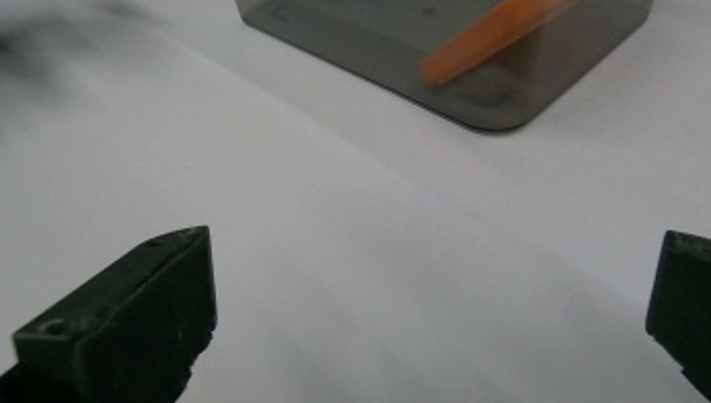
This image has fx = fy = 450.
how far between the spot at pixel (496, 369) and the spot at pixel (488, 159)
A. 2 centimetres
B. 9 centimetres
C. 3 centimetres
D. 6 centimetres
B

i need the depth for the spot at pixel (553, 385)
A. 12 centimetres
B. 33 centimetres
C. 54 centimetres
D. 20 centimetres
A

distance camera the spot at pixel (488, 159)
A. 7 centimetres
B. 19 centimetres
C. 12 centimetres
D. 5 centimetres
B

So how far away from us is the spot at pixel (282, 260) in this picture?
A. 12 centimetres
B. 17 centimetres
B

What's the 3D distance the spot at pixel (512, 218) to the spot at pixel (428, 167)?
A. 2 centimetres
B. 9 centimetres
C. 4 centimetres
C

